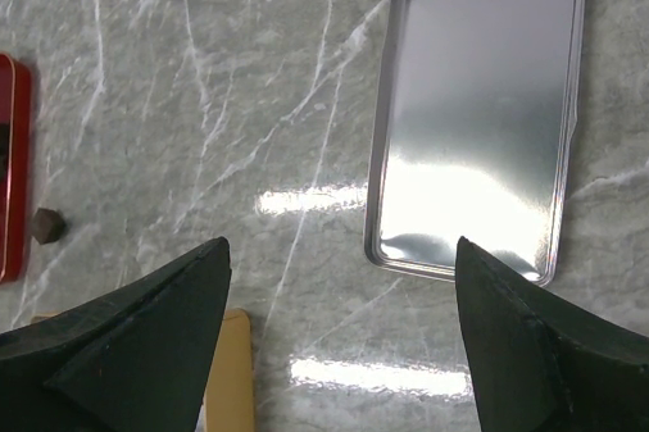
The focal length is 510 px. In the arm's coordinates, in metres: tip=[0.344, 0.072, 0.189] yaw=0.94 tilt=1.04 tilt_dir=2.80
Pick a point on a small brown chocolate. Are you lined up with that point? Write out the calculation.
Small brown chocolate: at (49, 224)
Where the gripper would land, going straight down: (481, 244)
Error right in the picture ≈ -0.398 m
Error up in the picture ≈ 0.016 m
Picture right, in the arm's axes = (cos(yaw), sin(yaw)) = (cos(0.94), sin(0.94)) = (0.590, 0.808)
Picture up, in the arm's axes = (-sin(yaw), cos(yaw)) = (-0.808, 0.590)
Move = error right * picture right + error up * picture up = -0.398 * (0.590, 0.808) + 0.016 * (-0.808, 0.590) = (-0.248, -0.312) m
Target = tip + move = (0.344, 0.072) + (-0.248, -0.312) = (0.096, -0.240) m
Length of the move = sqrt((-0.248)^2 + (-0.312)^2) = 0.399 m
Lined up (within 0.02 m)? 0.399 >= 0.02, so no
